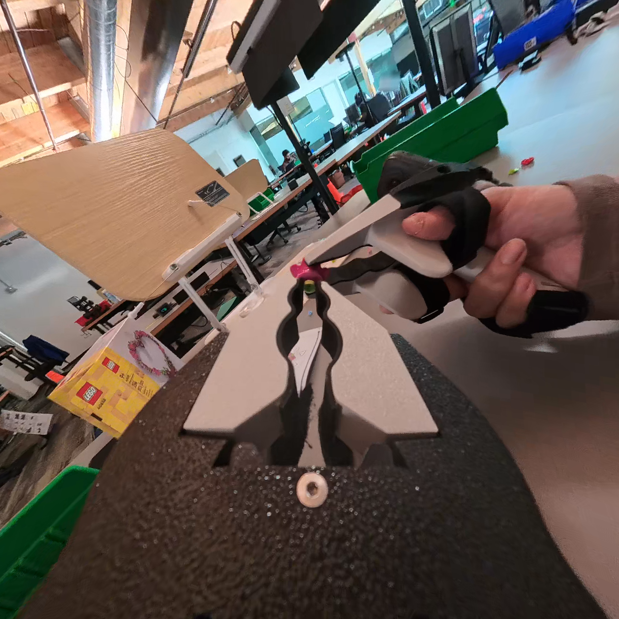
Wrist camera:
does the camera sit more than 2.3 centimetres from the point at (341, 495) Yes.
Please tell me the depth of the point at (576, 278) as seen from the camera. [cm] About 14.5 centimetres.
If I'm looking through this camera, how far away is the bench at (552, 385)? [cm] About 17.1 centimetres.
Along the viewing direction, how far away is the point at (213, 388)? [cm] About 7.4 centimetres.
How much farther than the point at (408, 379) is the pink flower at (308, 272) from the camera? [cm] About 7.2 centimetres.
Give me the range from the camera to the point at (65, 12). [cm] About 290.9 centimetres.
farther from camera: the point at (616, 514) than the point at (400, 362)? Yes.
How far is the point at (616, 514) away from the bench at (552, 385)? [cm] About 7.0 centimetres.
